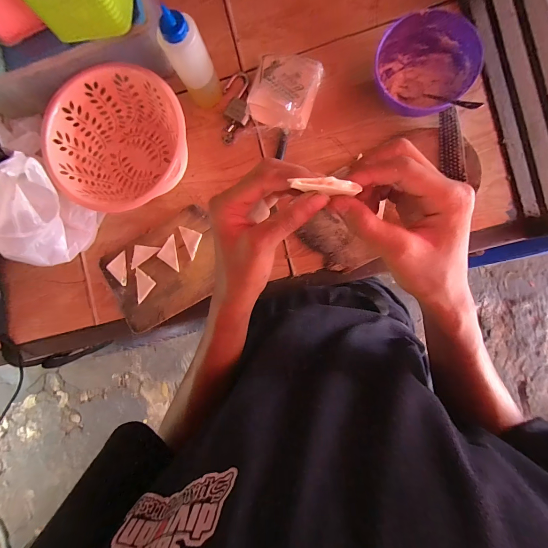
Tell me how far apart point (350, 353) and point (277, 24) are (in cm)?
61.4

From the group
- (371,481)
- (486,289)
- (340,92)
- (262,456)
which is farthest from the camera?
(486,289)

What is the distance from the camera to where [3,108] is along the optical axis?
0.54m

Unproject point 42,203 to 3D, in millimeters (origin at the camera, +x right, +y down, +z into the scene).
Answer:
(-395, -121, 489)

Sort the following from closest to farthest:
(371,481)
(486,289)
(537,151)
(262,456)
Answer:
1. (371,481)
2. (262,456)
3. (537,151)
4. (486,289)

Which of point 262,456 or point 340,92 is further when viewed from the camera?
point 340,92

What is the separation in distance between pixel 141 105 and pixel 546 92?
649mm

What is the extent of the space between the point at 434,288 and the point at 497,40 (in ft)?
1.67

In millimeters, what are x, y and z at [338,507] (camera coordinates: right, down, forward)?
(34, 122, 151)

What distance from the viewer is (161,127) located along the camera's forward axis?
55.9 centimetres

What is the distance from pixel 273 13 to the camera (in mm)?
544

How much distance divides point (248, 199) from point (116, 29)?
17.01 inches

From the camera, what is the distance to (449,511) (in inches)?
5.73

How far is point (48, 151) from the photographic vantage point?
486mm

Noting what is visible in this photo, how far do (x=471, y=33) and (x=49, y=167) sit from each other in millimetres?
711

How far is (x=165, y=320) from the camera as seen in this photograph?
53.7cm

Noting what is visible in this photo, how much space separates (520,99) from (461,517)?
564mm

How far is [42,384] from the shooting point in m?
1.48

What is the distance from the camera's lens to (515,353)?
135.7 centimetres

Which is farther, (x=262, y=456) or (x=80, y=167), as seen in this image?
(x=80, y=167)

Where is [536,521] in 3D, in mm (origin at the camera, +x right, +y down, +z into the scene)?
(135, 127, 148)

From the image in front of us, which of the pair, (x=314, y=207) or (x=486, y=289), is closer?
(x=314, y=207)

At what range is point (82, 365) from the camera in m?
1.45
